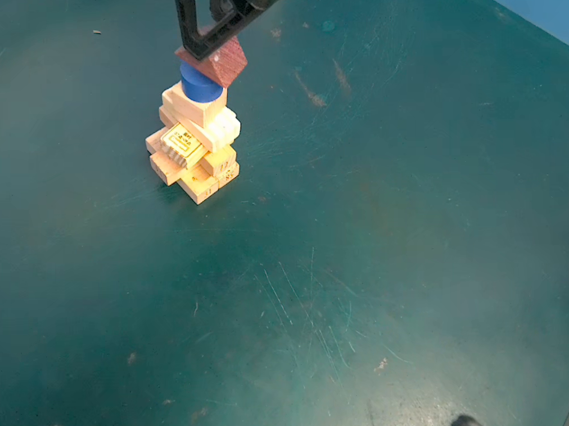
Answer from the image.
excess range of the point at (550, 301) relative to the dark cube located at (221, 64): 11.4 centimeters
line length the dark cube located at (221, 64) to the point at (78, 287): 18.7 centimeters
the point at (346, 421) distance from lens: 27.3 centimeters
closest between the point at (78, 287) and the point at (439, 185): The point at (78, 287)
